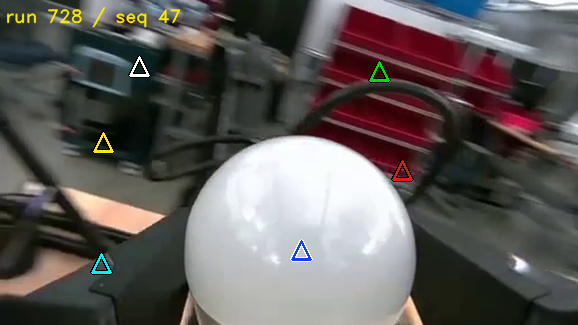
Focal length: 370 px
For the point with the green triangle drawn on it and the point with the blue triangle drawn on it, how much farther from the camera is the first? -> about 3.21 meters
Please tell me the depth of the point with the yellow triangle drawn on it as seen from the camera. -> about 2.47 meters
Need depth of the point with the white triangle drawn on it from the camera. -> about 2.24 meters
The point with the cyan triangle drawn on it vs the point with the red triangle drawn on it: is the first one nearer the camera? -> yes
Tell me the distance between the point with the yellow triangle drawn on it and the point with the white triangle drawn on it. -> about 0.63 meters
